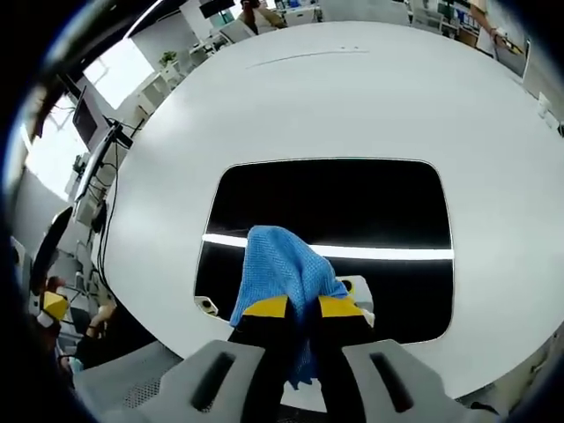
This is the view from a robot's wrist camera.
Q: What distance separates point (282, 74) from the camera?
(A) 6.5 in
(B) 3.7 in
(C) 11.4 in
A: C
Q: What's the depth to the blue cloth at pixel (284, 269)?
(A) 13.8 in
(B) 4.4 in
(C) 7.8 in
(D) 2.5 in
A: B
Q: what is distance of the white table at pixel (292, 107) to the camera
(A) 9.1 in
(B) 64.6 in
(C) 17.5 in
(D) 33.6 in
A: A
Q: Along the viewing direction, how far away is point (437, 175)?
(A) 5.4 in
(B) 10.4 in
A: A
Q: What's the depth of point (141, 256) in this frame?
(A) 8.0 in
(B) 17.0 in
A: A
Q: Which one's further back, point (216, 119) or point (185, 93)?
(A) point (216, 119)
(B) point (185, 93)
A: B
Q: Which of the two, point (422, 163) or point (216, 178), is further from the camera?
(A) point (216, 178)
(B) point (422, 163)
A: A
